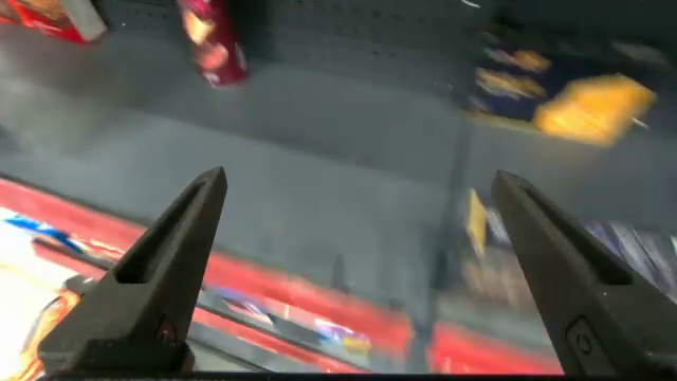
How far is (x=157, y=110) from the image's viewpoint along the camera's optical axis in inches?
17.50

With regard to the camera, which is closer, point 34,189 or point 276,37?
point 34,189

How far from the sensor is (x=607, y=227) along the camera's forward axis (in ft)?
1.169

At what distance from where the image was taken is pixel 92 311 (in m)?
0.068

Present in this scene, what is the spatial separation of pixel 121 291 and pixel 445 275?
30.3cm

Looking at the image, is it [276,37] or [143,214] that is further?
[276,37]

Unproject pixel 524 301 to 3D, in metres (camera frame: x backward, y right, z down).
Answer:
(-0.312, 0.173, 0.101)

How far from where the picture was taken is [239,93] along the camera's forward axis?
0.460 metres

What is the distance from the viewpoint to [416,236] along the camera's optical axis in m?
0.350

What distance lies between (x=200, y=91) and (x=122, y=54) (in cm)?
16.3

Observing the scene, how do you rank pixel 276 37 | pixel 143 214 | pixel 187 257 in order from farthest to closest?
pixel 276 37, pixel 143 214, pixel 187 257

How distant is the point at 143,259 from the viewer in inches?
3.23

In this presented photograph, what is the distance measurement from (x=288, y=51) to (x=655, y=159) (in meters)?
0.480

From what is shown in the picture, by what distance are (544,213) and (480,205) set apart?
0.288 metres

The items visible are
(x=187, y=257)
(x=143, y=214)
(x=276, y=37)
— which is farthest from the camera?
(x=276, y=37)

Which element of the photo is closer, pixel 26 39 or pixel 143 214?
pixel 143 214

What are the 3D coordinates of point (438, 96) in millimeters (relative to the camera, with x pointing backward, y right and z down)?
(-464, 141, -126)

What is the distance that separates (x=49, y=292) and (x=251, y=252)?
120.1cm

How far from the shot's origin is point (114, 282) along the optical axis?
0.244ft

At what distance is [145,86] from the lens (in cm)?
47.1

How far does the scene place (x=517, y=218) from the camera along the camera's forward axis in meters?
0.105

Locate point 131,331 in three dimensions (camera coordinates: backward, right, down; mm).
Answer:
(-64, -37, 26)

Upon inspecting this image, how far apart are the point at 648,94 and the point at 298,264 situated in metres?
0.445
